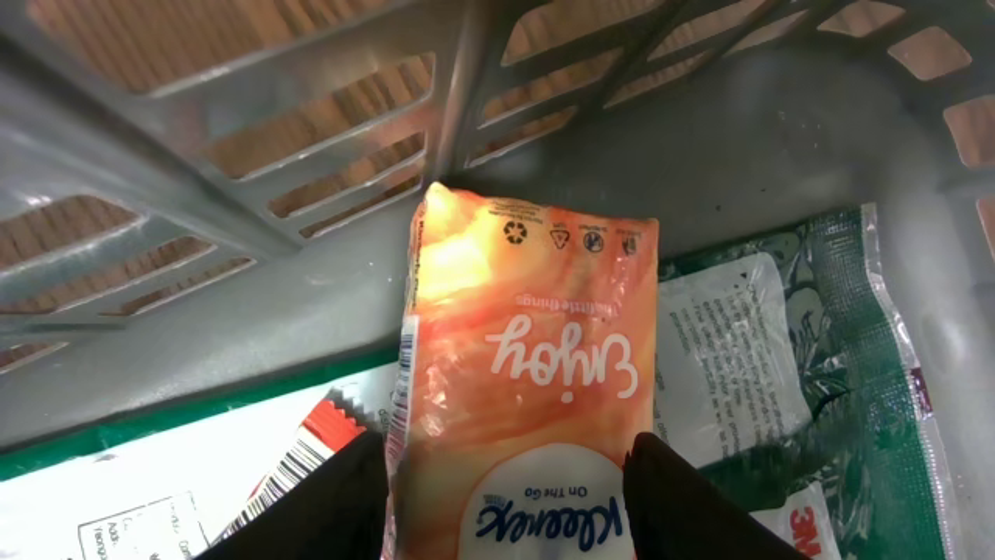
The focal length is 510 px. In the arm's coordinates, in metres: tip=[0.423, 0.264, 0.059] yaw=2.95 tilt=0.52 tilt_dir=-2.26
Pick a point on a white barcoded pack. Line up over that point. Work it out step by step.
White barcoded pack: pixel (140, 490)
Spot straight below the gripper: (496, 459)
Offset right in the picture ≈ -0.069 m
Offset up in the picture ≈ -0.010 m
Picture right, in the arm's axes = (cos(yaw), sin(yaw)) = (cos(2.95), sin(2.95)) = (-0.982, 0.190)
Picture up, in the arm's axes = (-sin(yaw), cos(yaw)) = (-0.190, -0.982)
Move = offset right · picture right + offset up · picture up = -0.069 · (-0.982, 0.190) + (-0.010) · (-0.190, -0.982) = (0.070, -0.003) m
New position = tip + move = (0.423, 0.264) + (0.070, -0.003) = (0.493, 0.261) m
Length of the move = √(0.070² + (-0.003)²) = 0.070 m
Lined up before moving (within 0.02 m)? 0.070 ≥ 0.02, so no
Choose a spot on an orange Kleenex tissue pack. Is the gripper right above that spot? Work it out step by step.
Orange Kleenex tissue pack: pixel (523, 358)
Spot straight below the gripper: (496, 459)
Offset right in the picture ≈ 0.003 m
Offset up in the picture ≈ 0.020 m
Picture right, in the arm's axes = (cos(yaw), sin(yaw)) = (cos(2.95), sin(2.95)) = (-0.982, 0.190)
Picture up, in the arm's axes = (-sin(yaw), cos(yaw)) = (-0.190, -0.982)
Move = offset right · picture right + offset up · picture up = 0.003 · (-0.982, 0.190) + 0.020 · (-0.190, -0.982) = (-0.007, -0.019) m
New position = tip + move = (0.423, 0.264) + (-0.007, -0.019) = (0.416, 0.245) m
Length of the move = √((-0.007)² + (-0.019)²) = 0.02025 m
Lined up (within 0.02 m)? 0.02025 ≥ 0.02, so no
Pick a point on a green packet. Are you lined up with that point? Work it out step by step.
Green packet: pixel (849, 374)
Spot straight below the gripper: (496, 459)
Offset right in the picture ≈ 0.118 m
Offset up in the picture ≈ 0.007 m
Picture right, in the arm's axes = (cos(yaw), sin(yaw)) = (cos(2.95), sin(2.95)) = (-0.982, 0.190)
Picture up, in the arm's axes = (-sin(yaw), cos(yaw)) = (-0.190, -0.982)
Move = offset right · picture right + offset up · picture up = 0.118 · (-0.982, 0.190) + 0.007 · (-0.190, -0.982) = (-0.117, 0.016) m
New position = tip + move = (0.423, 0.264) + (-0.117, 0.016) = (0.306, 0.280) m
Length of the move = √((-0.117)² + 0.016²) = 0.118 m
Lined up (within 0.02 m)? 0.118 ≥ 0.02, so no
